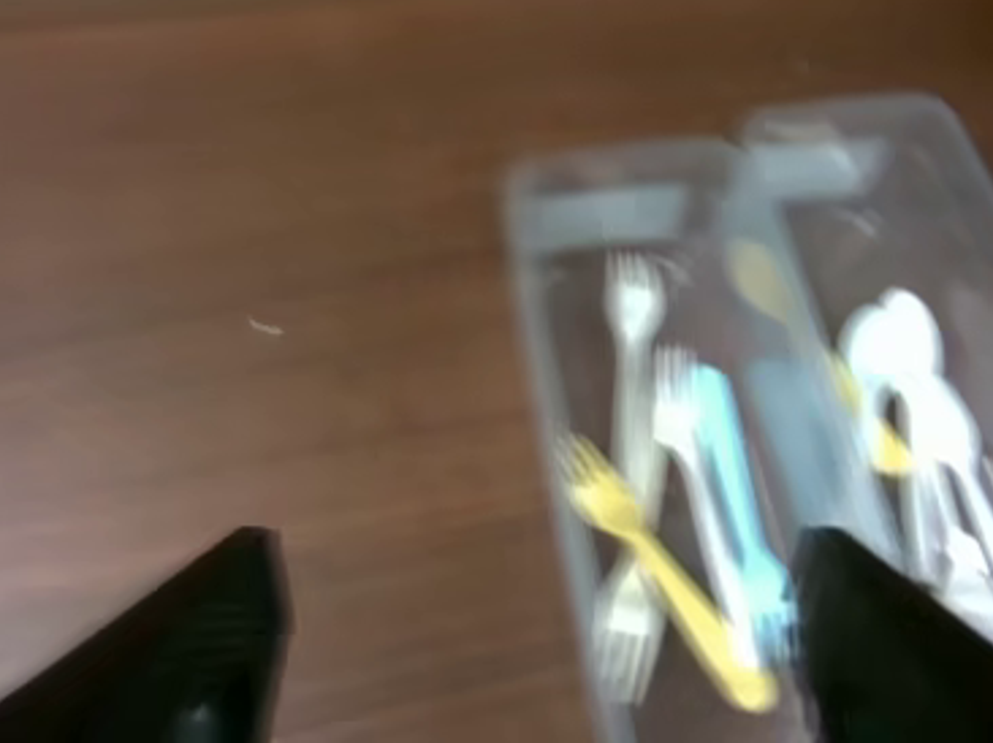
**Question:** In the gripper frame, how far must I translate up or down so I'm aligned with the white fork located at (630, 616)? [inches]
**Answer:** 11.3 down

**Question:** With respect to the gripper, is the white fork located at (630, 616) located on the left or on the right?
**Answer:** right

**Question:** How far to go forward till I'm level with the blue fork located at (720, 421)? [inches] Just the number.
**Answer:** 13.2

**Question:** Measure the sideways offset of the blue fork located at (720, 421) from the jaws. [inches]
**Answer:** 3.8 to the right

**Question:** Along the direction of approach, how far does the white fork located at (630, 616) lie ahead of the tips? [inches] Just the number.
**Answer:** 9.8

